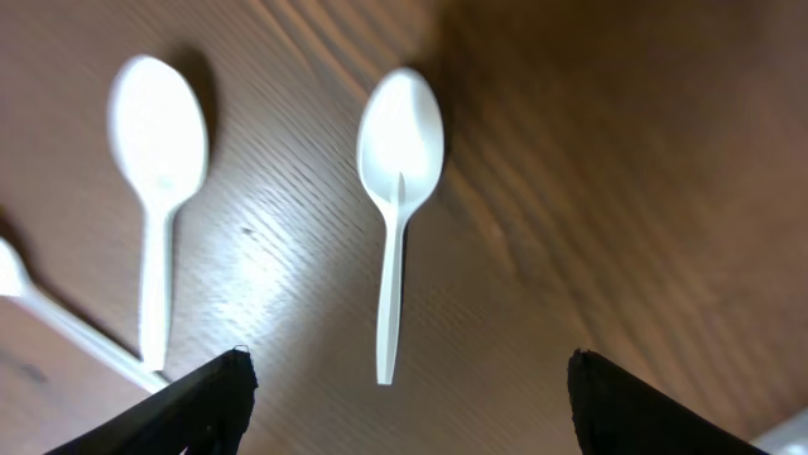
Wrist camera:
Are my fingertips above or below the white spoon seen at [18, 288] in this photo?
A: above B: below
B
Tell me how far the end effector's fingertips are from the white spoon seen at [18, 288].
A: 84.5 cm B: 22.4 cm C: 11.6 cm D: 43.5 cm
B
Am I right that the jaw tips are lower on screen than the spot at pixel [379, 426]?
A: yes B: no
B
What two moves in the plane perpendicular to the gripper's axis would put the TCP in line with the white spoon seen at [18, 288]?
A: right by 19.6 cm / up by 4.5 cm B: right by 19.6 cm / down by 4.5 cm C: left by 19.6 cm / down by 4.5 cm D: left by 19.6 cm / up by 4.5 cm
C
